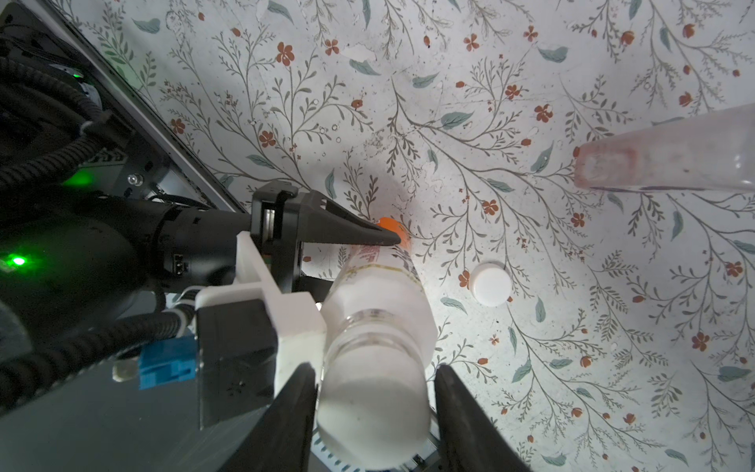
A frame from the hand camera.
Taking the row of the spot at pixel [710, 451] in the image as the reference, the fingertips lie above it.
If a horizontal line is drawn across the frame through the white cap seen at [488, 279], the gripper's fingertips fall below it.
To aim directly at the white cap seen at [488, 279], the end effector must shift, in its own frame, down.
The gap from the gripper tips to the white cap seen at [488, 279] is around 20.4 cm.
